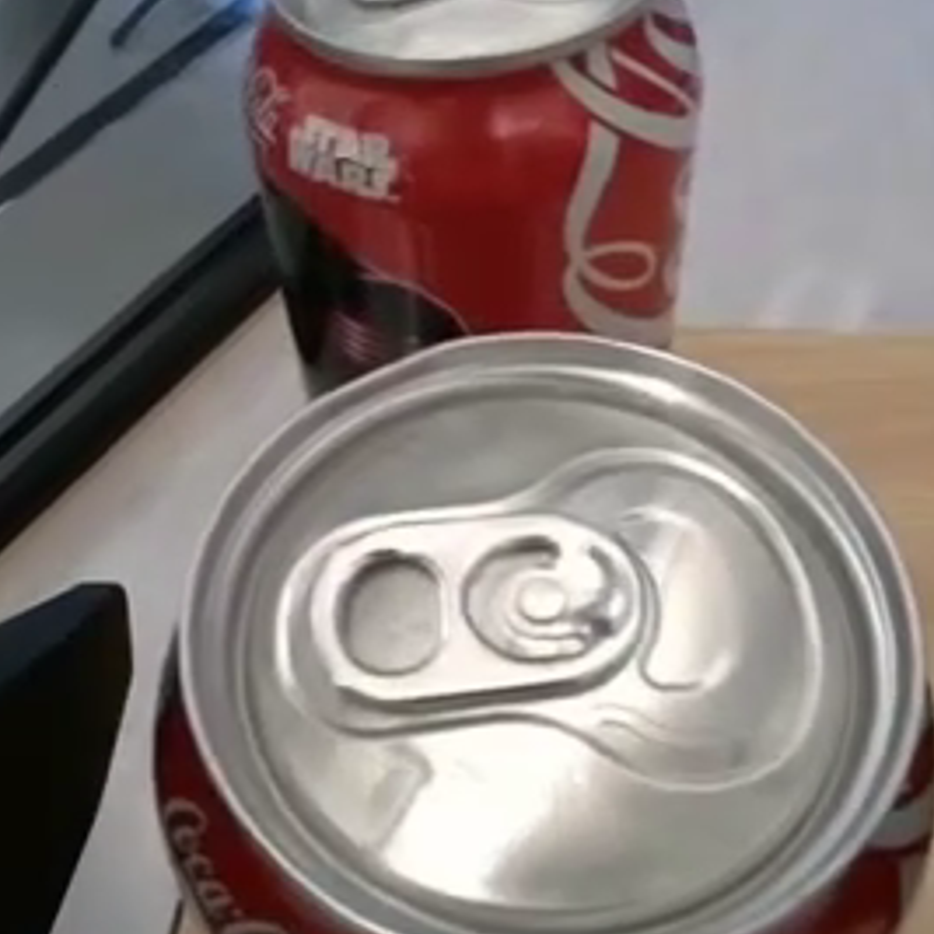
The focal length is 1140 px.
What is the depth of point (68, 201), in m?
1.848
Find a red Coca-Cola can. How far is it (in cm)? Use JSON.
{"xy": [477, 50], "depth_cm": 13.7}
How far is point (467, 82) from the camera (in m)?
0.137
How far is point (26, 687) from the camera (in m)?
0.087
